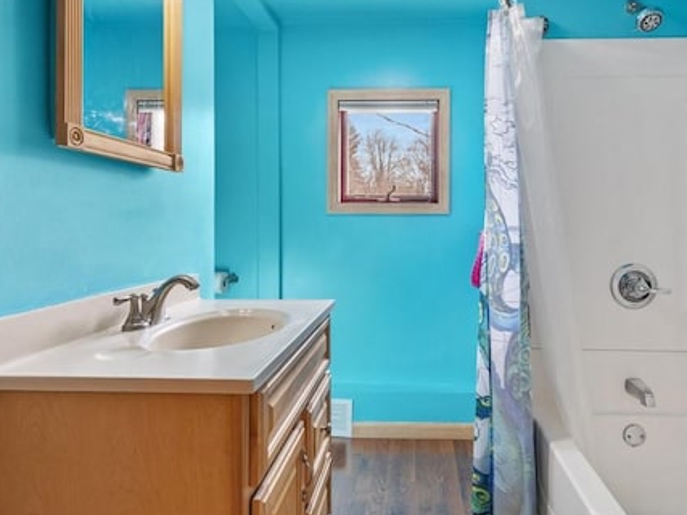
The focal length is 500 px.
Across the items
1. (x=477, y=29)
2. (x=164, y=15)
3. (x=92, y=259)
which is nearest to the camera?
(x=92, y=259)

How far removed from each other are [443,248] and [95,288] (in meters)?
1.83

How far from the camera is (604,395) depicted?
186cm

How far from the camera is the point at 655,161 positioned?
1.79 meters

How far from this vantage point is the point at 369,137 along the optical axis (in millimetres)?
2763

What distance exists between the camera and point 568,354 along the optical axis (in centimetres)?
174

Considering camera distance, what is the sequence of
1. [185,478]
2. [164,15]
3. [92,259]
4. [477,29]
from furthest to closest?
[477,29]
[164,15]
[92,259]
[185,478]

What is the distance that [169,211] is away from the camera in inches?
66.4

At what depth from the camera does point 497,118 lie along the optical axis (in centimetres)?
172

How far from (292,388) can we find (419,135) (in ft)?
6.16

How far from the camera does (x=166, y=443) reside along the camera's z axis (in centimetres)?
95

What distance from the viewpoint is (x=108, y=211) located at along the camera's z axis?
136cm

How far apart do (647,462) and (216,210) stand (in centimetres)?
241

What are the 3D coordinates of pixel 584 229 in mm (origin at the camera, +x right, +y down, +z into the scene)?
(949, -109, 1852)

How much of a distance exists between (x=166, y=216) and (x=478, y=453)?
138cm

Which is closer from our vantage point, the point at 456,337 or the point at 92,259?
the point at 92,259

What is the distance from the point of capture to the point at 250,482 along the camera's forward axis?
0.96 metres

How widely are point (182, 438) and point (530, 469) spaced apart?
1.29 meters

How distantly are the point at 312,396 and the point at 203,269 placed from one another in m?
0.75

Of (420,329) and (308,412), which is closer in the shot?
(308,412)

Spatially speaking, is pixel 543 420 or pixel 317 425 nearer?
pixel 317 425

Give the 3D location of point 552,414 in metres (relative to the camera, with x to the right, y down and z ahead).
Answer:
(0.79, 0.59, 1.81)

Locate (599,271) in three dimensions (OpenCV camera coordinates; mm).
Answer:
(1007, 55, 1855)
